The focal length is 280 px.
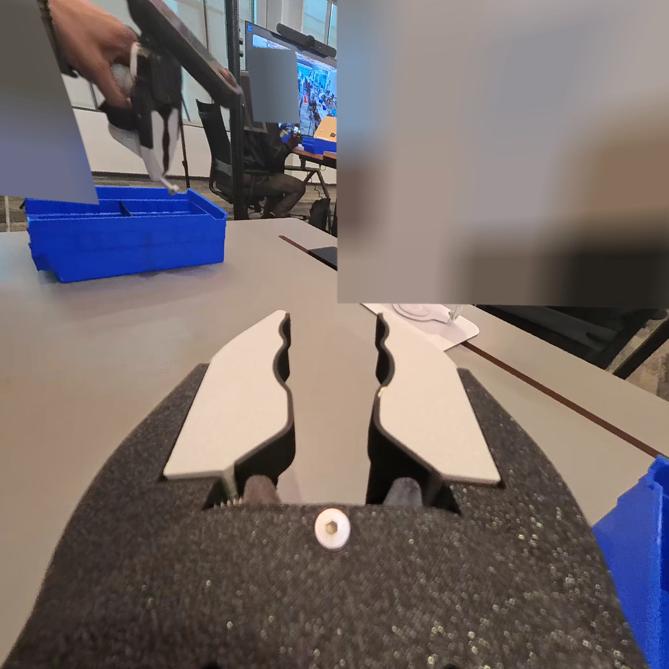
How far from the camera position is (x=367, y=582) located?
4.3 centimetres

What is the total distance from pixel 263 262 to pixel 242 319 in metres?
0.239

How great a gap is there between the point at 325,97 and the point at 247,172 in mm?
2958

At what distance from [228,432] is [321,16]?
6902 millimetres

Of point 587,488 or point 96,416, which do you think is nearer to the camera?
point 96,416

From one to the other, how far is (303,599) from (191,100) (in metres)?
5.811

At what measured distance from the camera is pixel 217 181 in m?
2.517

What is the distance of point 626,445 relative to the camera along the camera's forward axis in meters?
0.363

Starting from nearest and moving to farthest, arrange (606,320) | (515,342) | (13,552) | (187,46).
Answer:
(13,552) < (187,46) < (515,342) < (606,320)

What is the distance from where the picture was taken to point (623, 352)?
2127 mm

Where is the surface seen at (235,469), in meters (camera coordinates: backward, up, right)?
(-0.062, -0.030, -0.022)

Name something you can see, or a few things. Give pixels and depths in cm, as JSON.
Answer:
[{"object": "dark pole", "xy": [235, 119], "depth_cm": 119.9}, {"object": "big grey counter", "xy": [152, 326], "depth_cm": 40.0}, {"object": "grey table", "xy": [109, 326], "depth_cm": 38.6}, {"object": "lit screen", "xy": [314, 80], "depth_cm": 393.8}, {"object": "black chair", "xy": [217, 144], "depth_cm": 227.9}]

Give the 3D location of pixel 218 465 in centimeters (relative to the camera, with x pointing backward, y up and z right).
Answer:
(-6.3, -2.9, -2.6)

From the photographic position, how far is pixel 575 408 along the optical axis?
406 millimetres

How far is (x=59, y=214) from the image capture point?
0.541 m

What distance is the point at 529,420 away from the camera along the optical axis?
14.63 inches

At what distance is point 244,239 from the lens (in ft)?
2.425

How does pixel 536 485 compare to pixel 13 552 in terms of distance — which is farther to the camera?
pixel 13 552
